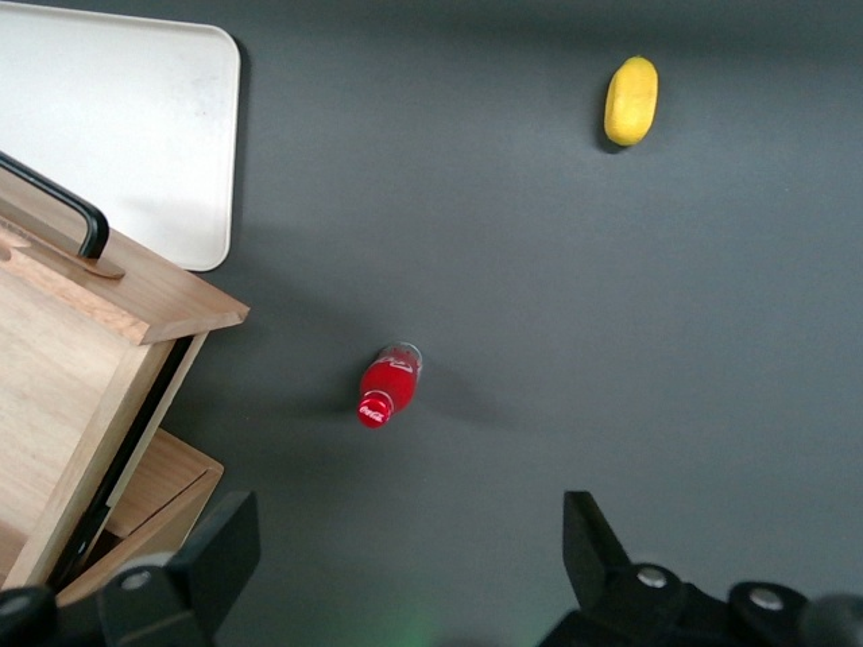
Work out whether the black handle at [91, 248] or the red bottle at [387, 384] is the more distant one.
The red bottle.

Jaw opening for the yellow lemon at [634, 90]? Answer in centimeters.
~5.0 centimeters.

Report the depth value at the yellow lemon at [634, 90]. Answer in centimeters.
~52.3 centimeters.

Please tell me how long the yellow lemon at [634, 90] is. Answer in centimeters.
~9.0 centimeters.

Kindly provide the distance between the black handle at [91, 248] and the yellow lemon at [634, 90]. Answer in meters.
~0.501 meters.

